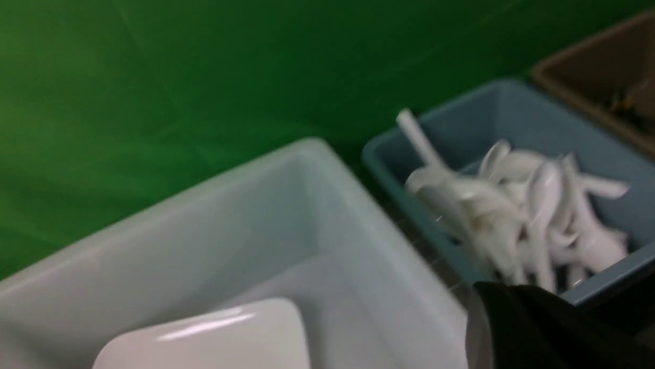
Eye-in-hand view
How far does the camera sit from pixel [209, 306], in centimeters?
around 59.7 centimeters

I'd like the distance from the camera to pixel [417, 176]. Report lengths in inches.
around 23.4 inches

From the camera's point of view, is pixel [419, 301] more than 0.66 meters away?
no

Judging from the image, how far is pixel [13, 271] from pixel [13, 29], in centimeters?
around 26.2 centimeters

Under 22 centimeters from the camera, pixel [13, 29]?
no

